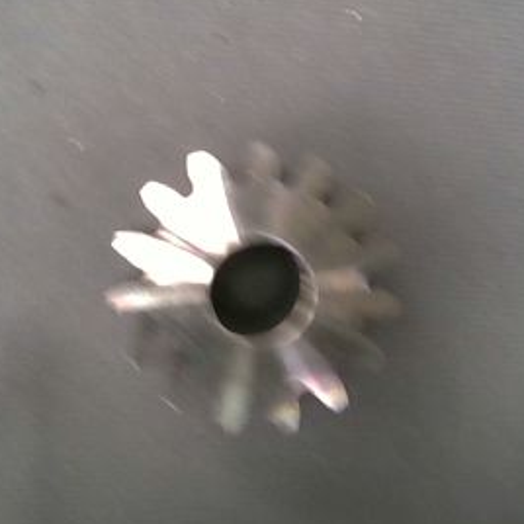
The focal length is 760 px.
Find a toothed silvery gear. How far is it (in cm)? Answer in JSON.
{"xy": [257, 264], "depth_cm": 10.7}
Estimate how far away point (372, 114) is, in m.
0.129
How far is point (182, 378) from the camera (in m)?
0.125
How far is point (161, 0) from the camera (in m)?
0.124
